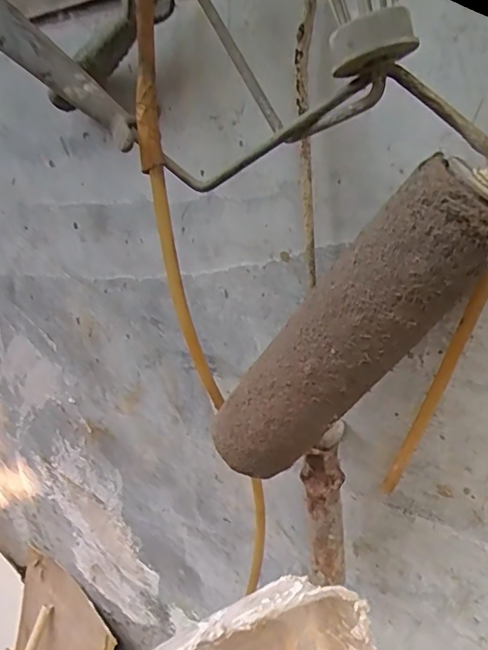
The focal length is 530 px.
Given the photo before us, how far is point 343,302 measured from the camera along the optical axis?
276 millimetres

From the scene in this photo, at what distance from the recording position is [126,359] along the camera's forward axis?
59.6 cm

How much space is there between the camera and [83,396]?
71.6 centimetres

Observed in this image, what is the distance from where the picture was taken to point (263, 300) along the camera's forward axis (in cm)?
42.0

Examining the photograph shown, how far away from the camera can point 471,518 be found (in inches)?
14.56

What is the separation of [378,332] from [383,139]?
11.4cm

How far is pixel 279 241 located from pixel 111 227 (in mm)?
205

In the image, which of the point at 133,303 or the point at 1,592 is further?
the point at 1,592

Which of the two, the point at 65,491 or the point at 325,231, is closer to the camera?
the point at 325,231

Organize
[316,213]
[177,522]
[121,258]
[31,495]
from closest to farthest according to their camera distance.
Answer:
[316,213], [121,258], [177,522], [31,495]

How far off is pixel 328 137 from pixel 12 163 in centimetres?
39.8

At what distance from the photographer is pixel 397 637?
1.584 feet

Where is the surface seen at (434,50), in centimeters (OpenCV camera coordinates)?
(9.5, -13.5, 27.2)

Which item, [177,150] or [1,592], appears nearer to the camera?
[177,150]

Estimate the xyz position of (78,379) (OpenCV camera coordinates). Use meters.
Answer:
(-0.222, 0.074, 0.703)

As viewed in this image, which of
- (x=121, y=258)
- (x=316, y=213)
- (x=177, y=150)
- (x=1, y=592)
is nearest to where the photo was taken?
(x=316, y=213)

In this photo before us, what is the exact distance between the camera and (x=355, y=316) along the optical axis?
27.2cm

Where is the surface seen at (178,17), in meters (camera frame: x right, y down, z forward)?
(-0.044, -0.205, 0.369)

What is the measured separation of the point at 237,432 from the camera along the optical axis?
1.117 ft

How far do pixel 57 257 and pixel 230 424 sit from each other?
365mm

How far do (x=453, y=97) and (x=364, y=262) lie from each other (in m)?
0.10

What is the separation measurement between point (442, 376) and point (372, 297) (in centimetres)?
8.7

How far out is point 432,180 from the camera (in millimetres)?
243
